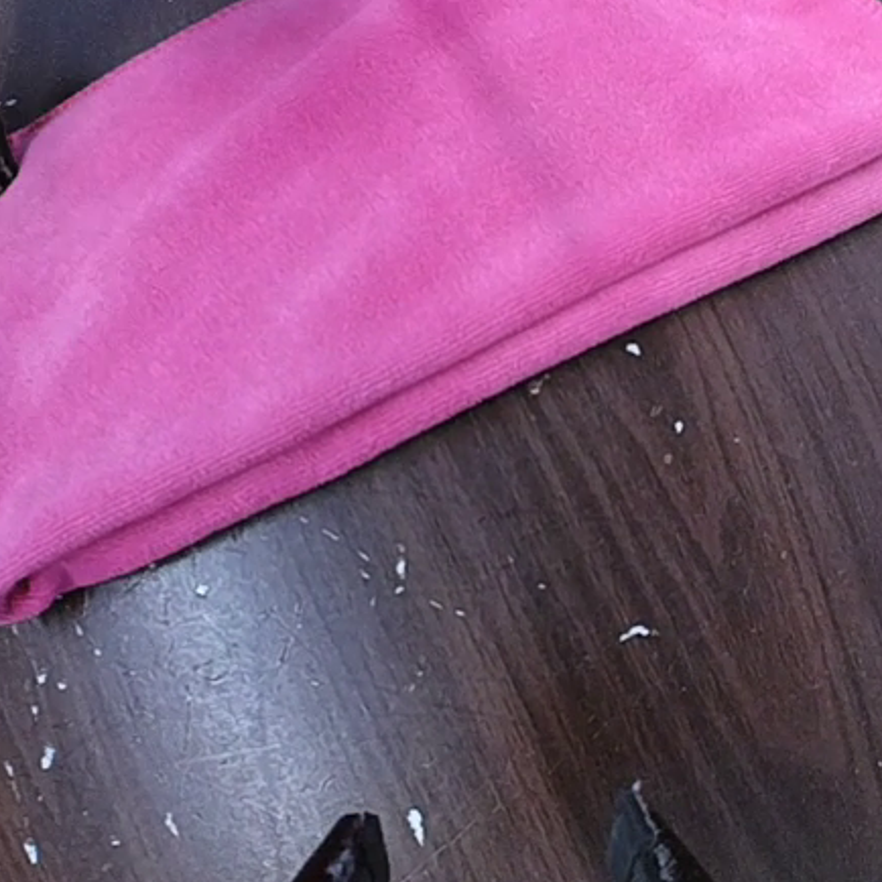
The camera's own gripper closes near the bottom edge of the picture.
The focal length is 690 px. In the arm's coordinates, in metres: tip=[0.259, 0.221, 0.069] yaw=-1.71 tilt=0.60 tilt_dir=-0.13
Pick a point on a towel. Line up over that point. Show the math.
Towel: at (417, 218)
Going straight down, the gripper lands at: (500, 762)
Error right in the image ≈ -0.017 m
Error up in the image ≈ 0.124 m
Image right, in the arm's axes = (cos(yaw), sin(yaw)) = (cos(-1.71), sin(-1.71)) = (-0.139, -0.990)
Image up, in the arm's axes = (-sin(yaw), cos(yaw)) = (0.990, -0.139)
Move = error right * image right + error up * image up = -0.017 * (-0.139, -0.990) + 0.124 * (0.990, -0.139) = (0.125, 0.000) m
New position = tip + move = (0.259, 0.221) + (0.125, 0.000) = (0.384, 0.221) m
Length of the move = sqrt(0.125^2 + 0.000^2) = 0.125 m
Lined up to begin with (within 0.02 m)? 0.125 >= 0.02, so no
